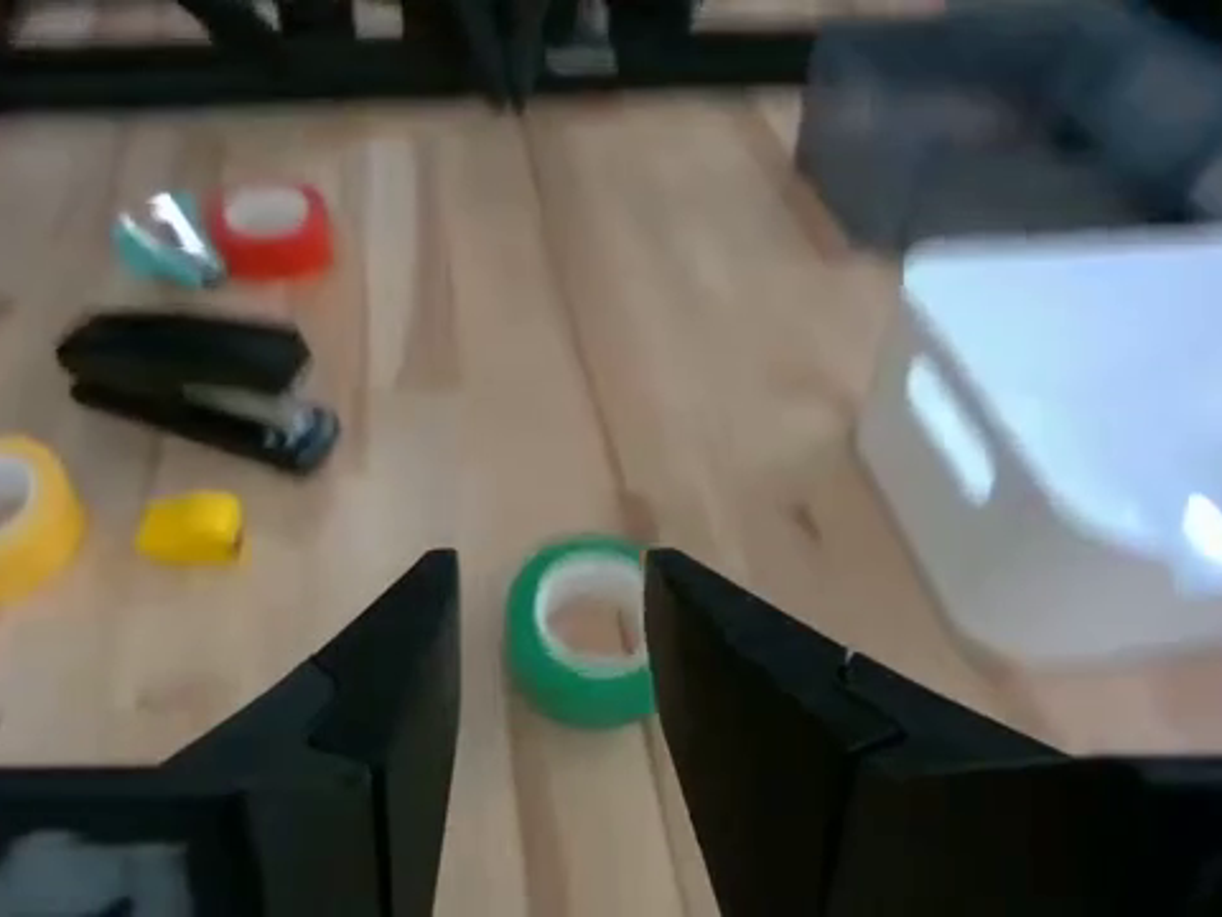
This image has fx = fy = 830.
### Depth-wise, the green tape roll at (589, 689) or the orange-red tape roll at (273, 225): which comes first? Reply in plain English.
Looking at the green tape roll at (589, 689) and the orange-red tape roll at (273, 225), what sits nearer the lens is the green tape roll.

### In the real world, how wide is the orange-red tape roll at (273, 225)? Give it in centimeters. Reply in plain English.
The true width of the orange-red tape roll at (273, 225) is 5.9 centimeters.

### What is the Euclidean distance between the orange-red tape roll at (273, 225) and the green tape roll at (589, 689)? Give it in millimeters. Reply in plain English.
Going straight from the orange-red tape roll at (273, 225) to the green tape roll at (589, 689) covers 299 millimeters.

